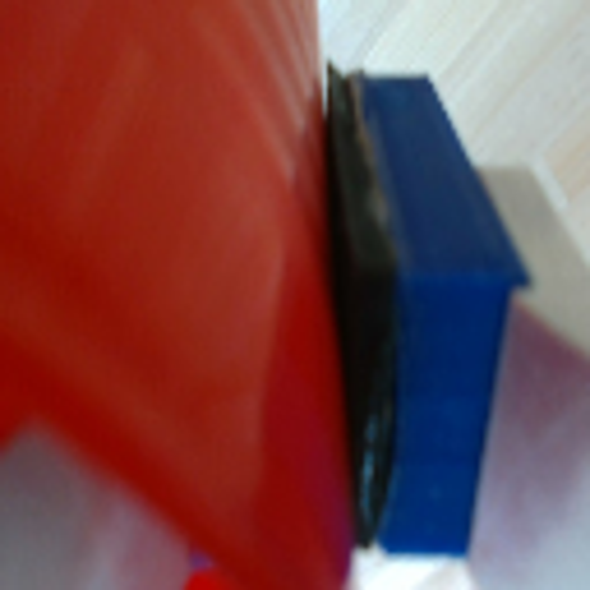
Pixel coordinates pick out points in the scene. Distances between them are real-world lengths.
How far off is pixel 555,186 from pixel 541,99? Round it.
Answer: 5 cm.
Tell me the distance from the camera to pixel 541,99. Round it.
Answer: 30 cm.
how far apart pixel 472,66 and pixel 532,99
Round it.
Answer: 4 cm.
Tell me how far into the scene pixel 541,168 sits, measured from the camera. Round it.
Answer: 32 cm.
From where this photo was taken, how far away is pixel 532,99? Round it.
Answer: 30 cm.
Q: distance between pixel 541,168 and pixel 504,57? Round it.
Answer: 6 cm.
